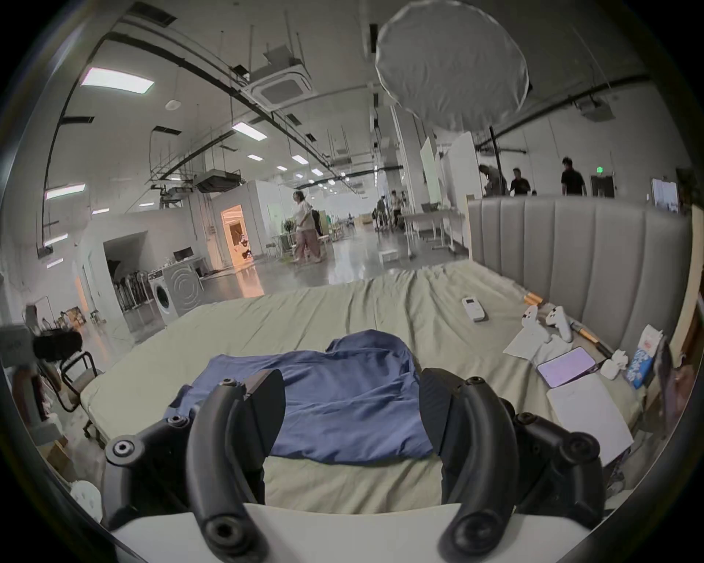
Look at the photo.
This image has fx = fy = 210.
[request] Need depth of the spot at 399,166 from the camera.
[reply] The photo places the spot at 399,166 at a depth of 6.99 m.
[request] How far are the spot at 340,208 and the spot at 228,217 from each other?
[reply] Going straight from the spot at 340,208 to the spot at 228,217 covers 4.40 m.
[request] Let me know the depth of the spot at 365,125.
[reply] From where the picture was taken, the spot at 365,125 is about 6.94 m away.
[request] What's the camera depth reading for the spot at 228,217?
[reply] The depth of the spot at 228,217 is 6.99 m.
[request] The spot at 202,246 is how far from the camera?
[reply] Seen from the camera, the spot at 202,246 lies at a depth of 6.63 m.
